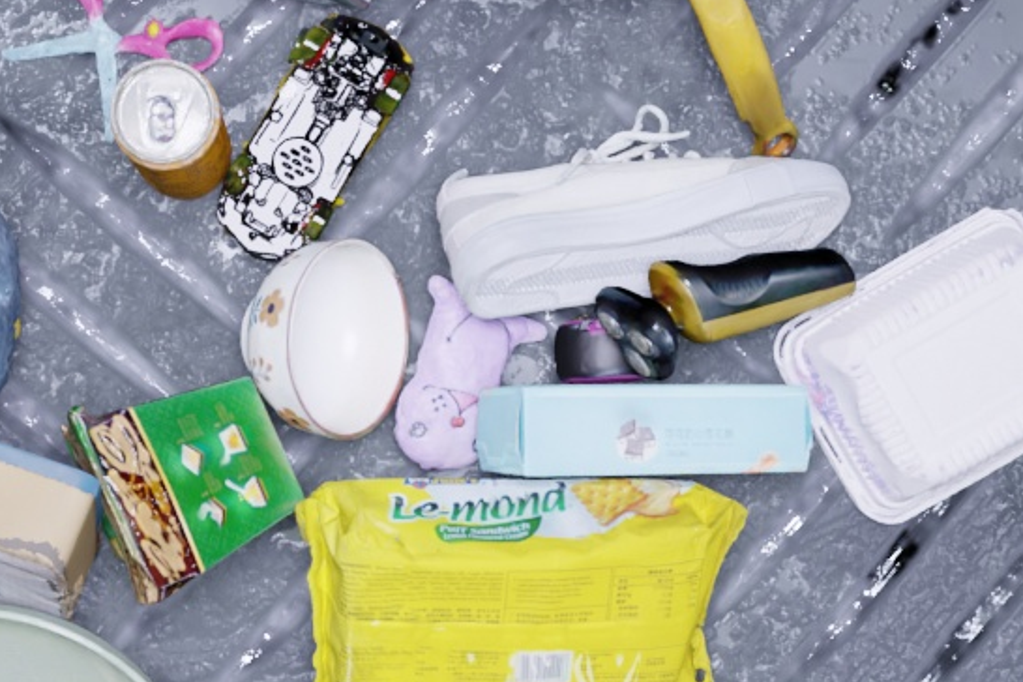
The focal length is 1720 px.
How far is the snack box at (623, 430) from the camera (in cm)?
97.1
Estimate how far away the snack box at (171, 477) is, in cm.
97.5
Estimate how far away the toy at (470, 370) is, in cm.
100.6
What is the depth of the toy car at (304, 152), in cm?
100.7
